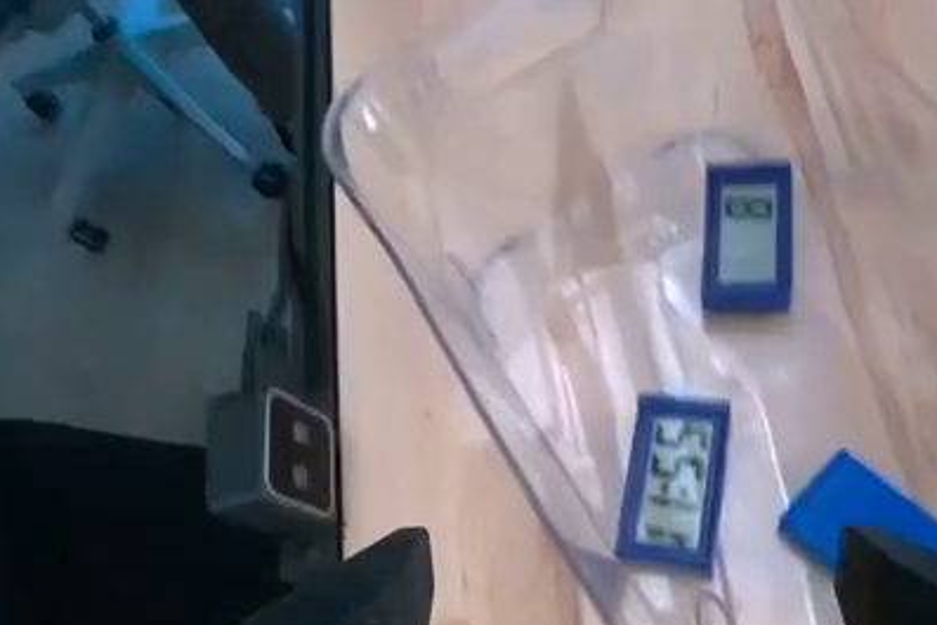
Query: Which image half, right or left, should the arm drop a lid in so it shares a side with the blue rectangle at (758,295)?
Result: right
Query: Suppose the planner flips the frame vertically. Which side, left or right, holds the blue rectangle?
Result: right
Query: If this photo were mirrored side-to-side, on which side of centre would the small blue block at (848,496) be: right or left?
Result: left
